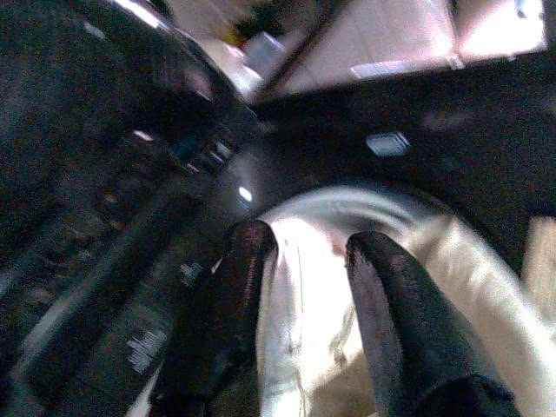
Query: Is the surface at column 249, row 254 set back farther from the camera than the silver drum at column 347, row 209? Answer yes or no.
Result: no
Query: In this image, is the surface at column 458, row 187 over 20 cm away from the camera? Answer yes or no.
Result: yes
Query: Does the gap between the lens and the surface at column 221, row 274 exceed 3 cm? Answer yes or no.
Result: yes
